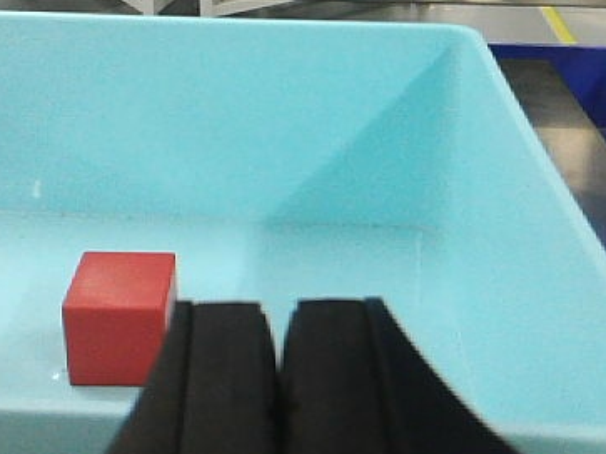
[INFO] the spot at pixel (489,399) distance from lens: 11 in
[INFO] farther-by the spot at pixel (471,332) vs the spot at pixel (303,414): 9 in
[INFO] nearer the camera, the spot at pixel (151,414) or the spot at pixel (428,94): The spot at pixel (151,414)
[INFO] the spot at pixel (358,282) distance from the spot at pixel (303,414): 11 in
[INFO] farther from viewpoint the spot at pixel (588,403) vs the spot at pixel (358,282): The spot at pixel (358,282)
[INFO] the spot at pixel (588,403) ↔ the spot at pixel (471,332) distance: 5 in
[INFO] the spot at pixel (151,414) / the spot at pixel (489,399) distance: 9 in
